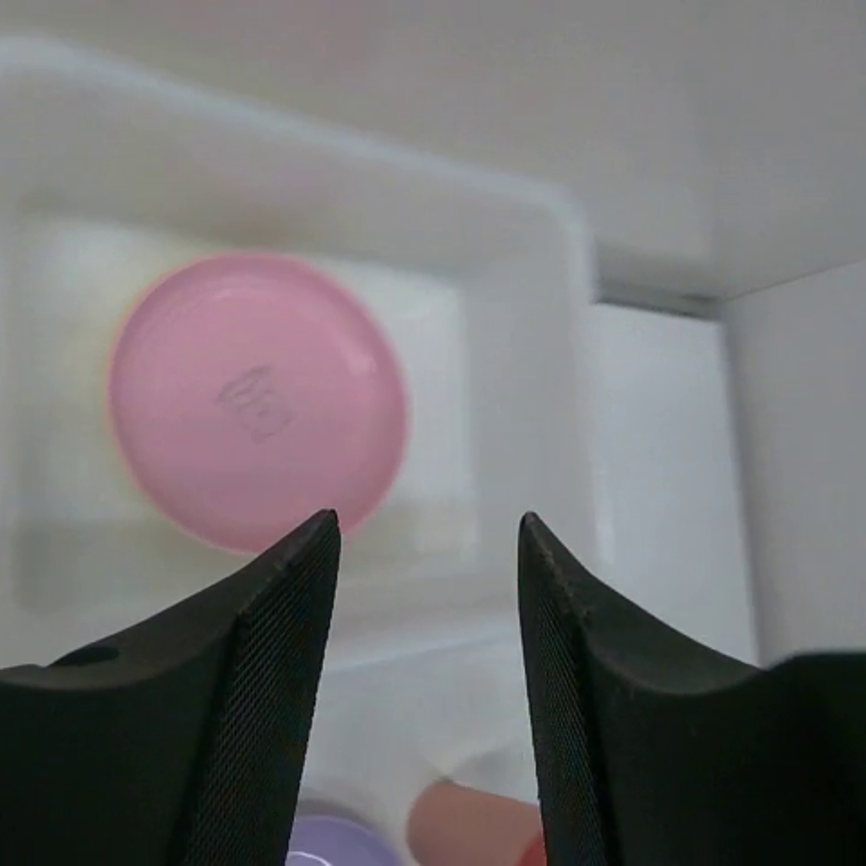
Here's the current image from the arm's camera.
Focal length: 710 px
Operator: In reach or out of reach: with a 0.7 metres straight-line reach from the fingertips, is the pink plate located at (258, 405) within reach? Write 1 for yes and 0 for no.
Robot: 1
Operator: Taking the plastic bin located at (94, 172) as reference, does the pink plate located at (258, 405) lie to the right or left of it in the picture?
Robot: Right
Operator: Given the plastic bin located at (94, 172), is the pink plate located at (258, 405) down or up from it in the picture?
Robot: Down
